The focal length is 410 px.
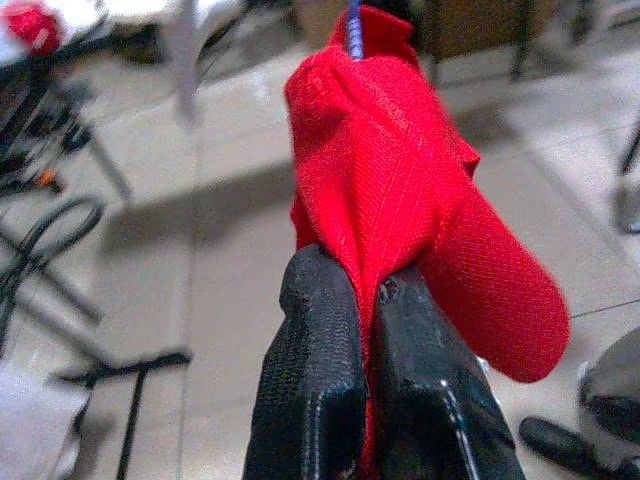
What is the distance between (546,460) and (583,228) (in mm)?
575

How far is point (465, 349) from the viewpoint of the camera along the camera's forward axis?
0.064 meters

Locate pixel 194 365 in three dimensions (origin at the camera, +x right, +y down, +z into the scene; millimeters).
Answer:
(-301, 290, 971)

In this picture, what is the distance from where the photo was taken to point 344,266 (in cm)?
7.3

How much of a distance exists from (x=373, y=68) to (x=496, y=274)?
69 millimetres

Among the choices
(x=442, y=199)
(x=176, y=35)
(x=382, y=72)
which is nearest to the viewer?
(x=442, y=199)

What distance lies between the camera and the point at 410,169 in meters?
0.089

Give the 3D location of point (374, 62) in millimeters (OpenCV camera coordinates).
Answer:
(16, -55, 124)

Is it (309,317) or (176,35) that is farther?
(176,35)

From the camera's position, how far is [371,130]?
9.3 cm

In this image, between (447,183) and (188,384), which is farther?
(188,384)

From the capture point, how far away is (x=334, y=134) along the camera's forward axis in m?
0.100

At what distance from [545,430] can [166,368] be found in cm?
81.2

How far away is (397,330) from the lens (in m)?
0.064

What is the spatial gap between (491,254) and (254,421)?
0.065 m

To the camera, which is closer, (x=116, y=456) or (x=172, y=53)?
(x=172, y=53)

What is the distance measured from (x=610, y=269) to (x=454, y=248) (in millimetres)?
1062

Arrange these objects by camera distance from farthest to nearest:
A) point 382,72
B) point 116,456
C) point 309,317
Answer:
1. point 116,456
2. point 382,72
3. point 309,317

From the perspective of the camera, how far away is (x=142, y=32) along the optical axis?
60.6cm

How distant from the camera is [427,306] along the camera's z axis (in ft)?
0.223

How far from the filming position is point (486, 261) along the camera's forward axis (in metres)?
0.096

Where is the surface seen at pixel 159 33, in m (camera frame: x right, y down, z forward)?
(-0.249, -0.324, 0.626)

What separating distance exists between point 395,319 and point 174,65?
0.692 metres
